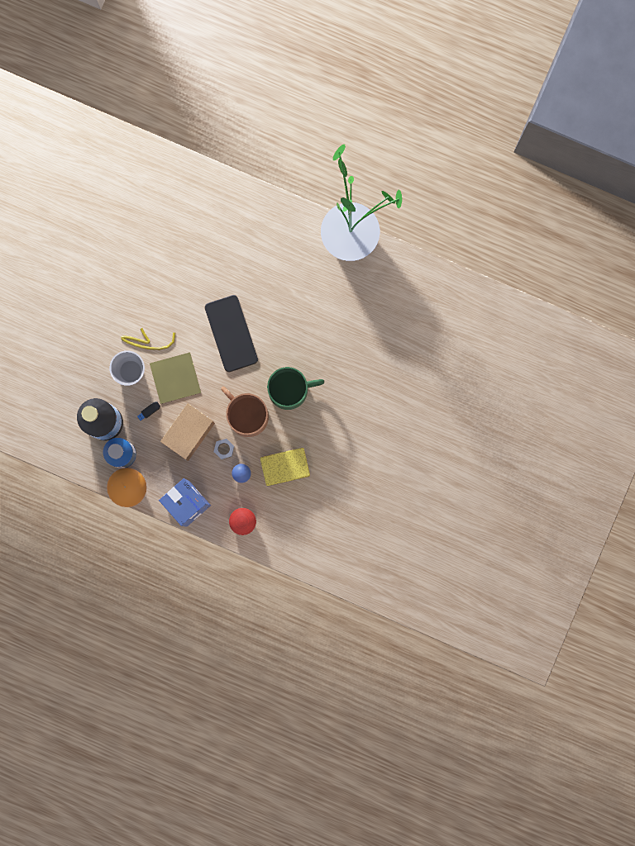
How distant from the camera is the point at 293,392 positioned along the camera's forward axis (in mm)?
4331

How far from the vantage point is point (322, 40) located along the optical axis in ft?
17.51

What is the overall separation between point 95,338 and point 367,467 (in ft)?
2.07

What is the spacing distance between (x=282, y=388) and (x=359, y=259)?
322mm

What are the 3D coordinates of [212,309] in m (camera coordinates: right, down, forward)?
(-0.219, -0.238, 4.337)

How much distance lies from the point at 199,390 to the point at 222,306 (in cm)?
18.1

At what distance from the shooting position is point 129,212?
435.8cm

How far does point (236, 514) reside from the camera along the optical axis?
14.013 ft

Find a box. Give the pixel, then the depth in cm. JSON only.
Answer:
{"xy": [188, 432], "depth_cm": 424.7}

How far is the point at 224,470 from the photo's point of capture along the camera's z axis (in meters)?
4.33

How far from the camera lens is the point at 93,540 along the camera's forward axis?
5262 millimetres

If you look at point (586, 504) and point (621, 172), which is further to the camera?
point (621, 172)

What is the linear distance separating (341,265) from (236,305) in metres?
0.23

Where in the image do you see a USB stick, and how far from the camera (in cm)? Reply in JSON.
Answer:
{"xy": [149, 411], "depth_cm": 432.4}

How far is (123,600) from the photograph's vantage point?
17.235ft

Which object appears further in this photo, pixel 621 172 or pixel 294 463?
pixel 621 172

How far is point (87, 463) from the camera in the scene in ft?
14.20

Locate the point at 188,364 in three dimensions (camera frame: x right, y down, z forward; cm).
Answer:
(-27.0, -12.2, 433.5)

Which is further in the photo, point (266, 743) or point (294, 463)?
point (266, 743)
